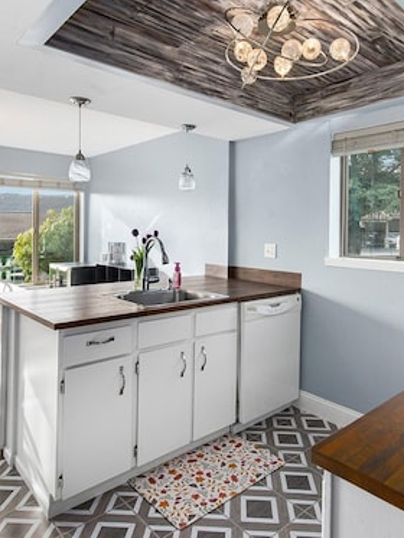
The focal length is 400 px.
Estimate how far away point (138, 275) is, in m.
2.793
